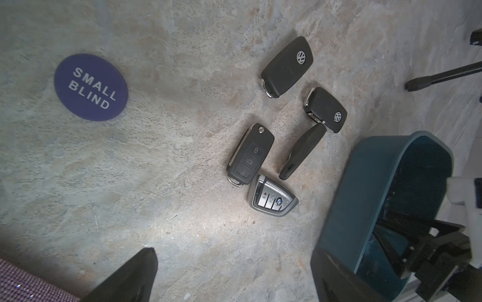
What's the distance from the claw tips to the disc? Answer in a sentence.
From the end effector fingertips to the disc it is 6.2 in.

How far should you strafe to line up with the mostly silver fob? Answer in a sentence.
The side offset from the fingertips to the mostly silver fob works out to 1.8 in right.

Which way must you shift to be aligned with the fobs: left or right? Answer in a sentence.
With respect to the fingers, the fobs are located on the right.

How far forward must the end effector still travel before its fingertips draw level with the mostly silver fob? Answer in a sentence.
The fingertips would draw level with the mostly silver fob after a forward move of 3.9 in.

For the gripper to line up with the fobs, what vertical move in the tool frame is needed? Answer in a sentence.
The vertical component of the fobs's offset from the gripper axis, in the wrist image, is 0.4 in up.

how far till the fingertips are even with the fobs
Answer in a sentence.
Moving straight along its axis, the tool tip reaches the level of the fobs after 3.9 in.

